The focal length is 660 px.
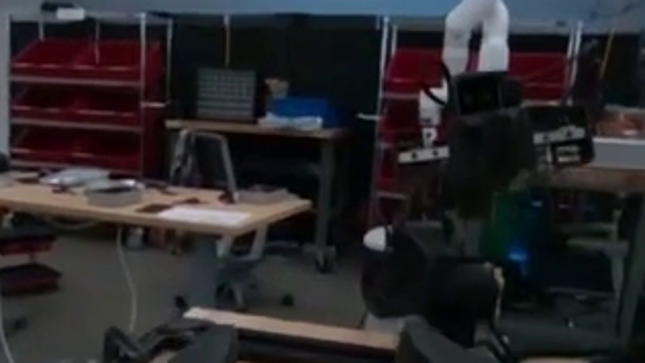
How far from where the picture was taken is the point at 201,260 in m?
2.852

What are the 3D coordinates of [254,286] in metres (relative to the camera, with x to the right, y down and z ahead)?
(-0.430, 0.656, 4.056)

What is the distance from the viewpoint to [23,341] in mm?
3082

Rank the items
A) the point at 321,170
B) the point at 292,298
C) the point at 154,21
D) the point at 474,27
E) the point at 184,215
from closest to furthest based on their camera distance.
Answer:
1. the point at 184,215
2. the point at 474,27
3. the point at 292,298
4. the point at 321,170
5. the point at 154,21

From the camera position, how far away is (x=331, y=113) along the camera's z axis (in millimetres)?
4714

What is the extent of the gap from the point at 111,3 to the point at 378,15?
2.168 metres

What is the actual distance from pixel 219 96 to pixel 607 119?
269.7 centimetres

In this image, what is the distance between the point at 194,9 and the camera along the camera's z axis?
17.729 ft

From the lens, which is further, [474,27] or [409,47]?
[409,47]

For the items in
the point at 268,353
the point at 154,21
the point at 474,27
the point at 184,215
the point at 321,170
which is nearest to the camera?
the point at 268,353

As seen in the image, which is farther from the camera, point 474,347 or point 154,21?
point 154,21

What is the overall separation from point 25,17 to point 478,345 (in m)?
5.475

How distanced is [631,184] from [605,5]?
312.8 centimetres

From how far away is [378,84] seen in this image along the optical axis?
480.5 centimetres

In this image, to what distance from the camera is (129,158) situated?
16.467 ft

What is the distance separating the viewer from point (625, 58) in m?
4.826

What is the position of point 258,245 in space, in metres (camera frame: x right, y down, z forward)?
(-0.367, 0.364, 3.692)

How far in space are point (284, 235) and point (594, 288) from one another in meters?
2.411

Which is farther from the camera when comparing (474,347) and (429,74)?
(429,74)

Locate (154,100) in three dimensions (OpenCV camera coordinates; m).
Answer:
(-1.295, -0.611, 5.052)

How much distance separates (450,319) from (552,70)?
12.602 feet

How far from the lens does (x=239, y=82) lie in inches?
189.98

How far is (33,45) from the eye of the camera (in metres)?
5.280
